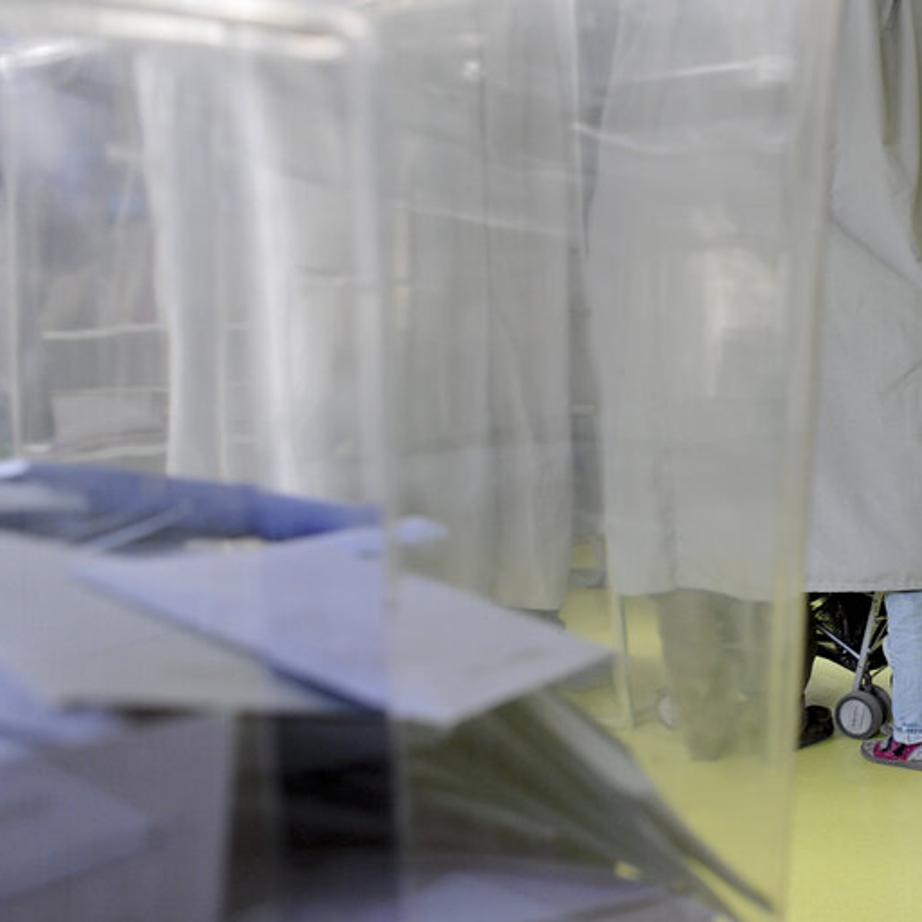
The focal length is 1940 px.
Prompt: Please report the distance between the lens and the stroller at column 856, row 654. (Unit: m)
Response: 4.70

